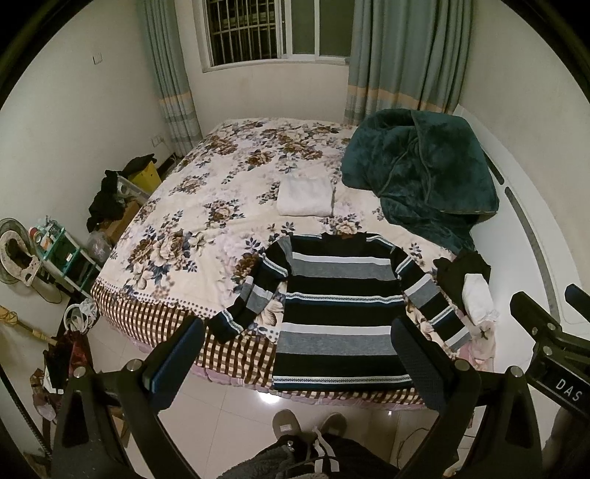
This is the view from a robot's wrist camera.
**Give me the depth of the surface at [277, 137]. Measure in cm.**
Approximately 143.9 centimeters

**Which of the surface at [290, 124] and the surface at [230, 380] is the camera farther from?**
The surface at [290, 124]

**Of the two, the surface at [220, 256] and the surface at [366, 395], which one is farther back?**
The surface at [220, 256]

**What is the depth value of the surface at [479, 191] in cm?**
Approximately 83.8 centimeters

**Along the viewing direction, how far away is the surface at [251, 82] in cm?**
Approximately 166.1 centimeters

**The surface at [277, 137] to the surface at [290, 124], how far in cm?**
Approximately 22.3 centimeters

